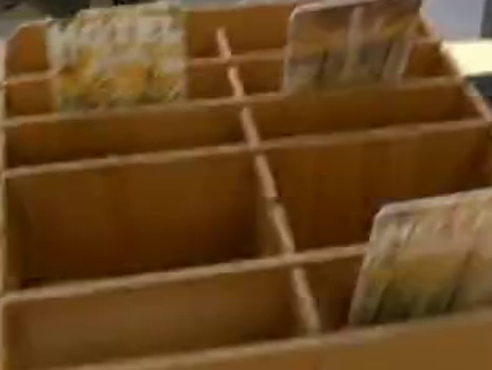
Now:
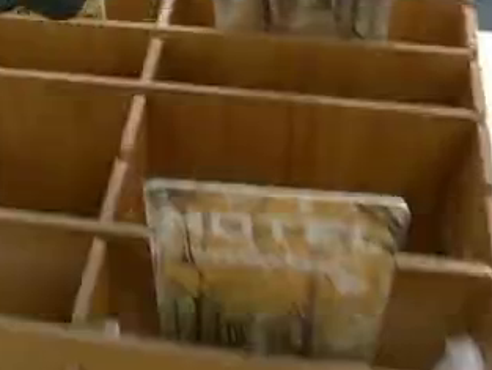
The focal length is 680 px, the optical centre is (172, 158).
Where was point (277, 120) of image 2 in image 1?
[359, 153]
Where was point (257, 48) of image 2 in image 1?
[320, 102]
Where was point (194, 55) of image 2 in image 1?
[274, 117]
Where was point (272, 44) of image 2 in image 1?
[334, 98]
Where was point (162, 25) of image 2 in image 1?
[241, 97]
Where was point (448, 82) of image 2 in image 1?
[454, 102]
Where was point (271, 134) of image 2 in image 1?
[355, 165]
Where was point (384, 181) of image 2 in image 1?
[435, 183]
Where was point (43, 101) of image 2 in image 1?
[175, 177]
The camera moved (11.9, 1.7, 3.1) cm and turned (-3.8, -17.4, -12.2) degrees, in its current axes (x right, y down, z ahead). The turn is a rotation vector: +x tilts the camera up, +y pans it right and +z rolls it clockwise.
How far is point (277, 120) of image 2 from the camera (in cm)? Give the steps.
In image 1: (359, 153)
Lens distortion: small
With the camera's turn undone = (359, 153) rotated by (3.8, 17.4, 12.2) degrees = (610, 174)
Parallax in x = 610 - 277 = 333 px
Pixels from centre = 610 - 172 = 438 px
Depth = (focal length * move right - pixels from centre * move ahead) / parallax = (680 * 11.9 - 438 * 3.1) / 333 = (8092 - 1357.8) / 333 = 6734.2 / 333 = 20.2 cm
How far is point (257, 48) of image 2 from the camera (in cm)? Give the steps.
In image 1: (320, 102)
Lens distortion: small
With the camera's turn undone = (320, 102) rotated by (3.8, 17.4, 12.2) degrees = (575, 107)
Parallax in x = 575 - 257 = 318 px
Pixels from centre = 575 - 172 = 403 px
Depth = (focal length * move right - pixels from centre * move ahead) / parallax = (680 * 11.9 - 403 * 3.1) / 318 = (8092 - 1249.3) / 318 = 6842.7 / 318 = 21.5 cm
